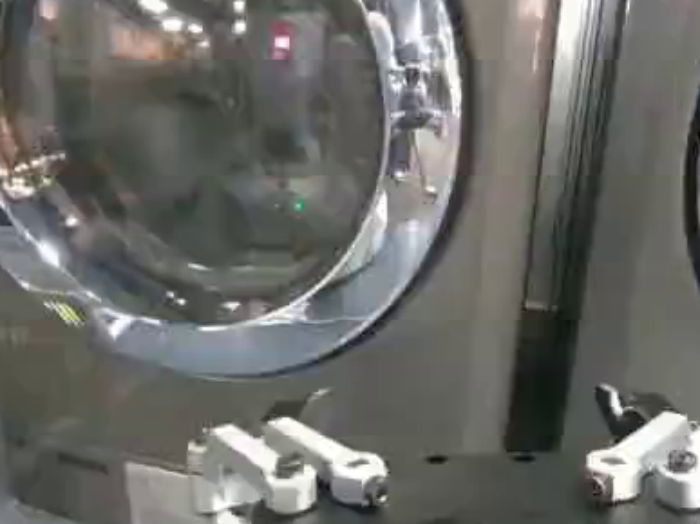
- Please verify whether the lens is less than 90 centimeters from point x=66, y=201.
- Yes.
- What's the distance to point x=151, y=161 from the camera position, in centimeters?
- 67.6 centimeters.
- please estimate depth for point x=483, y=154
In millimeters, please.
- 546 millimeters.
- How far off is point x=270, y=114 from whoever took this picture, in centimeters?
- 62.0 centimeters.
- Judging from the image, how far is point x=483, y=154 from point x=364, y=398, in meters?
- 0.296 meters.
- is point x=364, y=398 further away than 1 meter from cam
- No.
